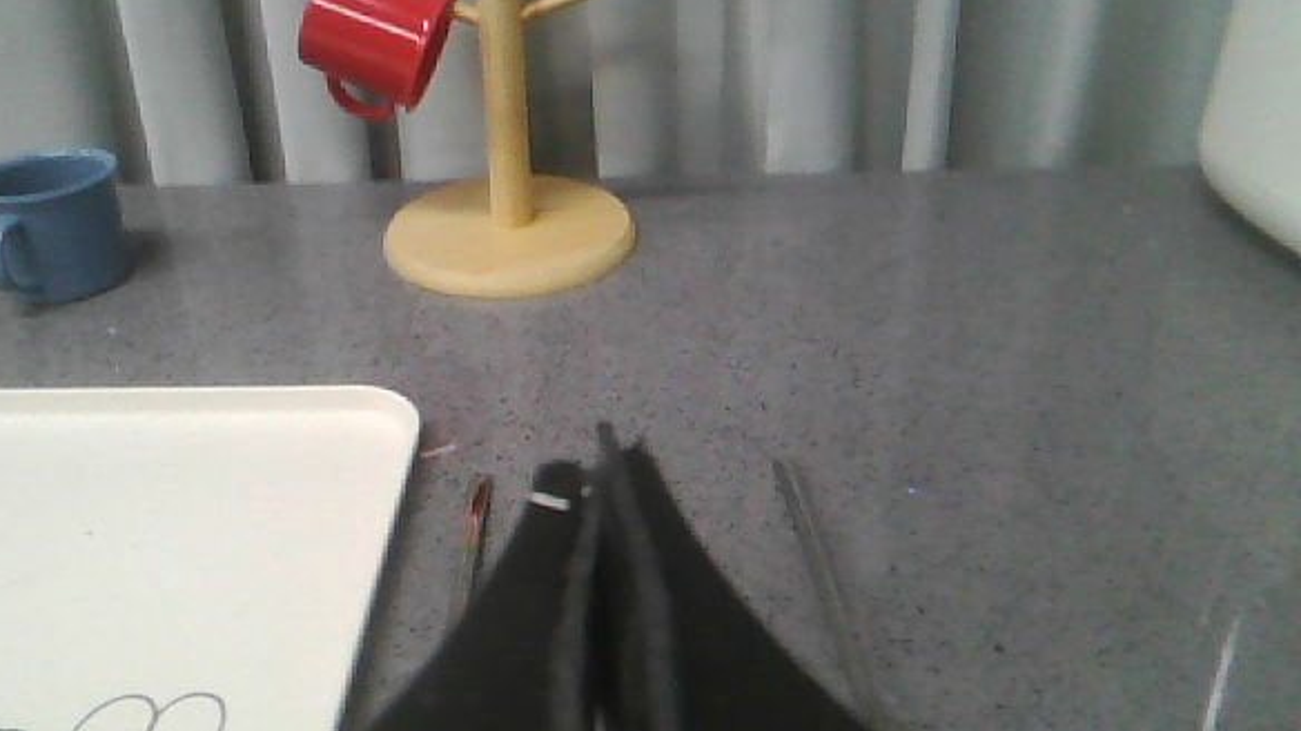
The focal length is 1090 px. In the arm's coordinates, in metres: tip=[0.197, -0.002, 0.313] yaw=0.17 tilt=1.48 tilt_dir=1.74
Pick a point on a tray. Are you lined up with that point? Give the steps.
Tray: at (130, 578)
Where the gripper would land if it went straight down: below the image
Error right in the image ≈ -0.186 m
Error up in the image ≈ 0.219 m
Image right, in the arm's axes = (cos(yaw), sin(yaw)) = (cos(0.17), sin(0.17)) = (0.986, 0.169)
Image up, in the arm's axes = (-sin(yaw), cos(yaw)) = (-0.169, 0.986)
Move = error right × image right + error up × image up = -0.186 × (0.986, 0.169) + 0.219 × (-0.169, 0.986) = (-0.220, 0.184) m
New position = tip + move = (0.197, -0.002) + (-0.220, 0.184) = (-0.023, 0.182) m
Distance to move = √((-0.220)² + 0.184²) = 0.287 m
Lined up (within 0.02 m)? 0.287 ≥ 0.02, so no
